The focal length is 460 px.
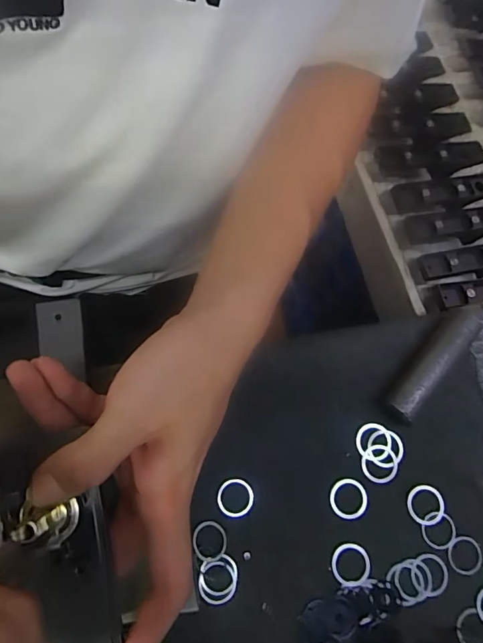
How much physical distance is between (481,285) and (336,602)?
380mm

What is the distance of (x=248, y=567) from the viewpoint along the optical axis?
0.291 m

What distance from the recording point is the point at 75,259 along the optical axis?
36.9 centimetres

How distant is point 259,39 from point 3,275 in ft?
1.093

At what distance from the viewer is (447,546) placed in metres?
0.307

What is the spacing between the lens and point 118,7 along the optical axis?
0.199m

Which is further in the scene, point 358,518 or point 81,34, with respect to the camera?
point 358,518

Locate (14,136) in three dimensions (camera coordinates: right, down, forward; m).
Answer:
(-0.115, -0.094, 0.230)

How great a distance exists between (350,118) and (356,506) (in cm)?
27.0

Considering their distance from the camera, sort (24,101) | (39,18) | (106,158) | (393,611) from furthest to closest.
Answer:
1. (393,611)
2. (106,158)
3. (24,101)
4. (39,18)

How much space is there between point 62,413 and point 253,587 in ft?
0.539

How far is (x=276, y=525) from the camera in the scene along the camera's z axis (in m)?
0.299

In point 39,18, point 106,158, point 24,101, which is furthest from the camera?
point 106,158

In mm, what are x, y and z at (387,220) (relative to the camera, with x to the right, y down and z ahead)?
(169, -118, 530)

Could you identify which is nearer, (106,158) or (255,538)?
(106,158)

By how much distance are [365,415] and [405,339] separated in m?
0.067

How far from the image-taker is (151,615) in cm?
20.9

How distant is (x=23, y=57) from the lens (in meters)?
0.199

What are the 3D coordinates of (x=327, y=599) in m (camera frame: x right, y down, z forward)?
(0.055, 0.177, 0.290)

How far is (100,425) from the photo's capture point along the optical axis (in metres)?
0.205

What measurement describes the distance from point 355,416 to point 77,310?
0.205 m

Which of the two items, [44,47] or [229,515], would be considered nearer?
[44,47]

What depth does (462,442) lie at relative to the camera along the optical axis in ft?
1.076
